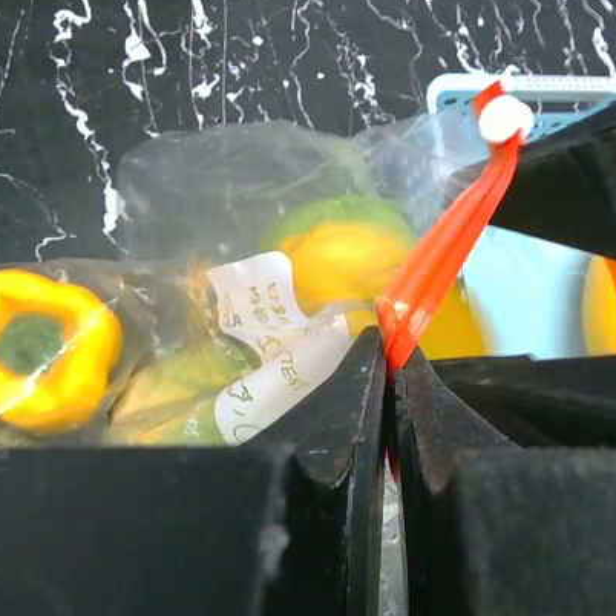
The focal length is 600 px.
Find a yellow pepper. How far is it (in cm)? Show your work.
Pixel: (34, 339)
Edge pixels: (5, 422), (46, 279)
Size in pixels = sqrt((46 - 5)^2 + (422 - 279)^2) = 149 px
Physical size: about 6.3 cm
Distance from the camera = focal length * physical size / size in pixels = 600 * 6.3 / 149 = 25.4 cm
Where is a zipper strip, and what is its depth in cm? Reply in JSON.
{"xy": [446, 255], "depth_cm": 14.1}
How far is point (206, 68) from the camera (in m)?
0.398
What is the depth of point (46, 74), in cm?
36.0
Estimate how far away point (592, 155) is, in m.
0.181
